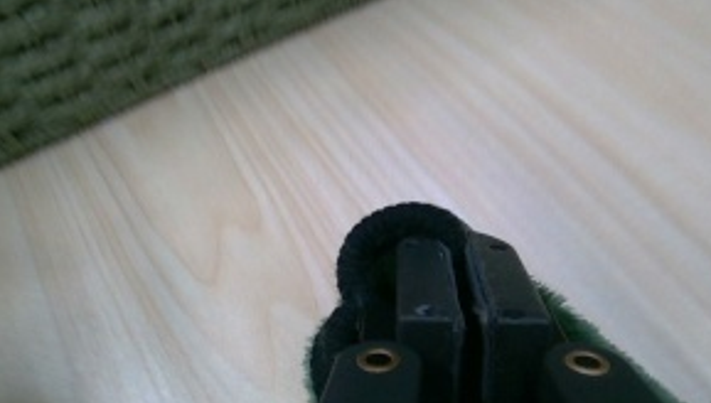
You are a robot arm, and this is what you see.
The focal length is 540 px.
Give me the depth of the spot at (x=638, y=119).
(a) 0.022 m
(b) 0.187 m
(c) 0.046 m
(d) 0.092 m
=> b
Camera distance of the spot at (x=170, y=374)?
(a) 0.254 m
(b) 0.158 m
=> b
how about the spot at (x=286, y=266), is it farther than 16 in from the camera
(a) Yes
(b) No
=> b
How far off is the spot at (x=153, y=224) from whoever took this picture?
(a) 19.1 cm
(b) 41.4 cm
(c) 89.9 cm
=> a
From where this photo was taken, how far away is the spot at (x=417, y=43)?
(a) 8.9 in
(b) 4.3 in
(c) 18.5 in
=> a
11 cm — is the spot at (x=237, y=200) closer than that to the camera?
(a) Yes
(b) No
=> b
